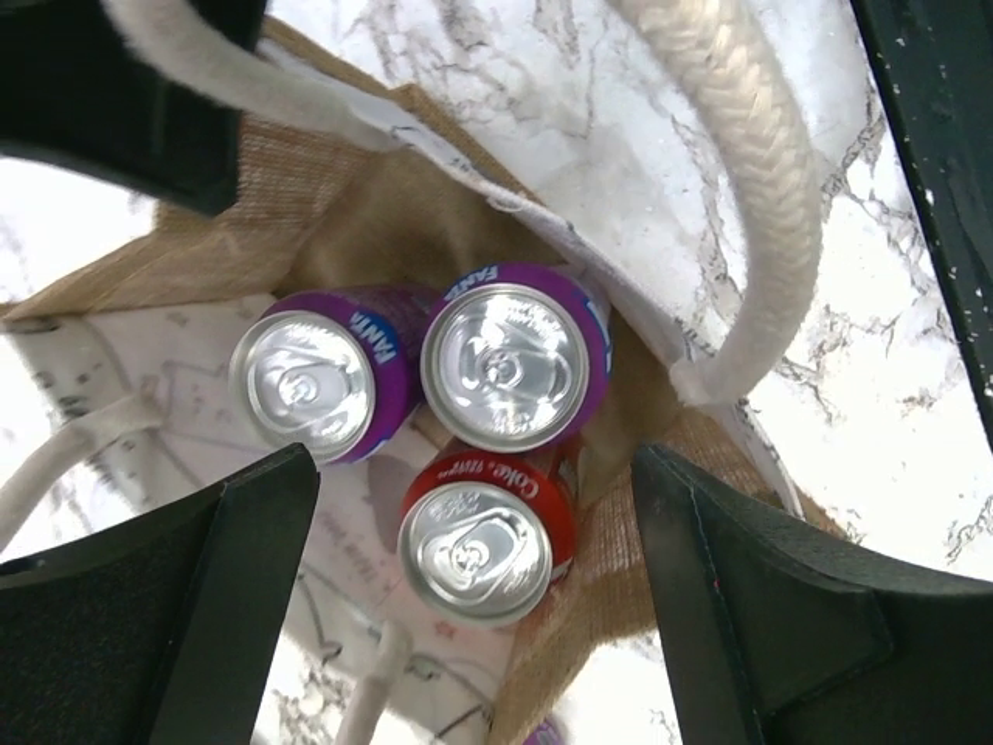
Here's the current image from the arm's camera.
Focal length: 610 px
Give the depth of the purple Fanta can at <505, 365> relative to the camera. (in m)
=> 0.194
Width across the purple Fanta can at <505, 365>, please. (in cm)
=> 6.2
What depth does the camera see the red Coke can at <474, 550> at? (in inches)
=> 8.1
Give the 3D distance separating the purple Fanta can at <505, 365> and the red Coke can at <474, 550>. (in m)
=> 0.064
